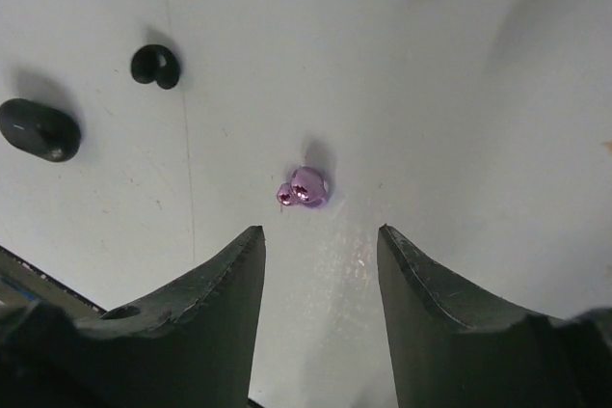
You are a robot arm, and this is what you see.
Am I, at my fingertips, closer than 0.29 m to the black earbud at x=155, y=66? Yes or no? yes
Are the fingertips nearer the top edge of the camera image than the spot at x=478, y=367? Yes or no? yes
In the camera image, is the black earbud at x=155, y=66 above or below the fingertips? above
